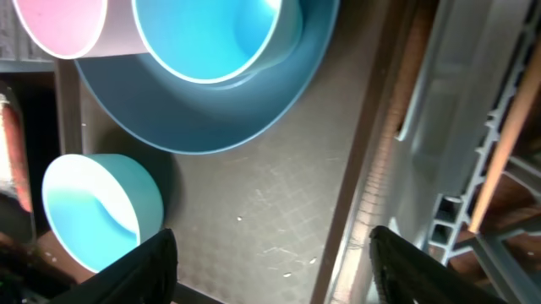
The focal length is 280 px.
**Question:** Quick one: lateral offset from the jaws to the pink cup at pixel (79, 29)? Measure in millimetres.
**Answer:** left by 116 mm

**Question:** In the image from the wrist camera, what shift lines the gripper up on the blue plate at pixel (192, 118)? Measure in millimetres.
**Answer:** left by 61 mm / up by 3 mm

**Question:** Relative to the claw's center line in the wrist camera, how far up or down is the pink cup at pixel (79, 29)? Measure in millimetres.
**Answer:** up by 70 mm

